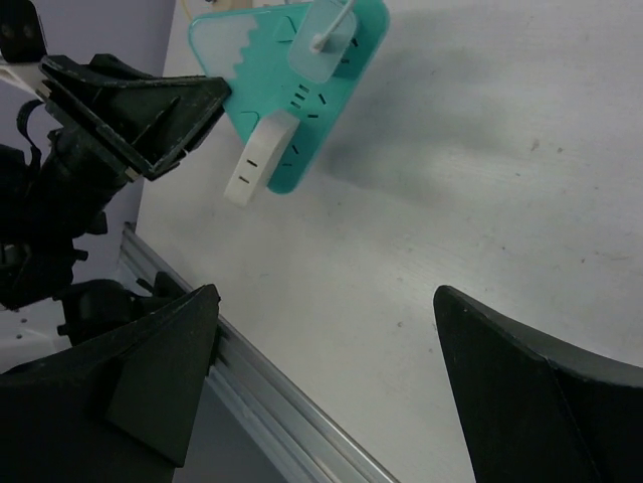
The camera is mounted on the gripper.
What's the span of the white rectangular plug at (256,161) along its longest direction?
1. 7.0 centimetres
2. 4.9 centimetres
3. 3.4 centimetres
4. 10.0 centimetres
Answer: 1
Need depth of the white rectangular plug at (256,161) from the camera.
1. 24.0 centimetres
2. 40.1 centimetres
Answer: 1
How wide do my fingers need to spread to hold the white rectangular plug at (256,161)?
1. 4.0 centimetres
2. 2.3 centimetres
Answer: 2
